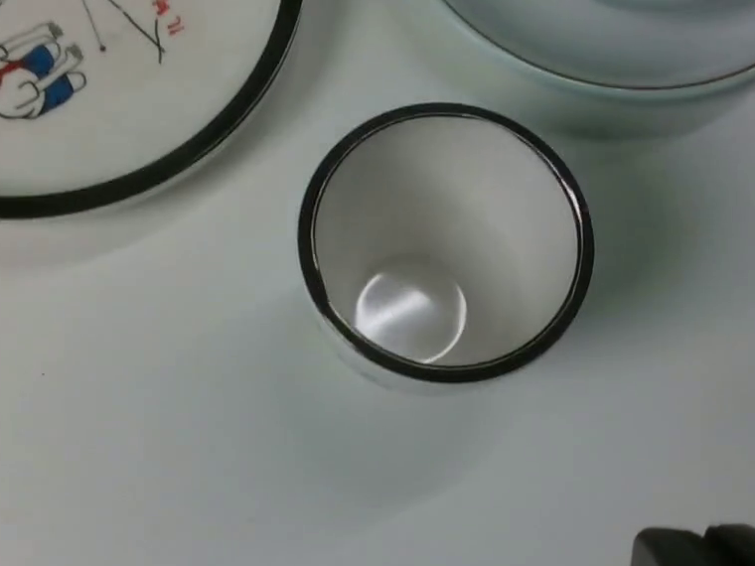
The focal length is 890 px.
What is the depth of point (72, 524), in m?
0.284
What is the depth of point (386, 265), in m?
0.294
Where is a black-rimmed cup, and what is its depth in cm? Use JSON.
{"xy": [445, 231], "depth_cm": 27.7}
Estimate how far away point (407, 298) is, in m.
0.301
